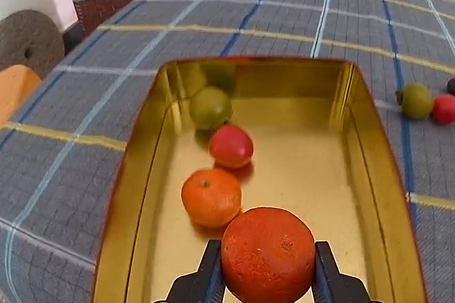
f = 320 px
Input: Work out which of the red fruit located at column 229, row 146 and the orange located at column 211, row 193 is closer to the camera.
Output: The orange.
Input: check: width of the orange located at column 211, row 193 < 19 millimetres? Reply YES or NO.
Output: NO
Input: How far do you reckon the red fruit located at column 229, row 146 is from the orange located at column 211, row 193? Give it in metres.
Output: Around 0.05 metres.
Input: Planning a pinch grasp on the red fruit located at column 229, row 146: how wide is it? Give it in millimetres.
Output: I'd say 34 millimetres.
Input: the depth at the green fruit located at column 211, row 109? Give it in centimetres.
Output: Around 26 centimetres.
